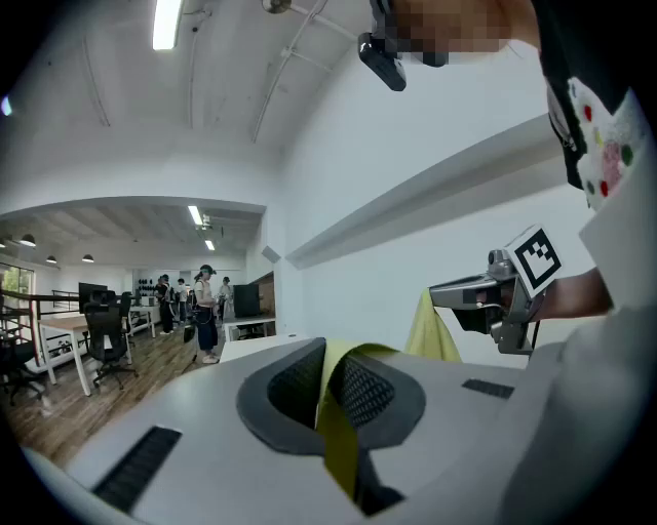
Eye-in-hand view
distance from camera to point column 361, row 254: 0.9 meters
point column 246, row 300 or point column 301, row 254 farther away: point column 246, row 300
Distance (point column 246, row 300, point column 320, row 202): 1.9 meters
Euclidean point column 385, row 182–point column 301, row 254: 1.2 meters
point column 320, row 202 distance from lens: 1.0 meters
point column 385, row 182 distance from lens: 0.6 meters
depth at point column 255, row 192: 1.7 meters
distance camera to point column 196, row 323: 2.0 meters
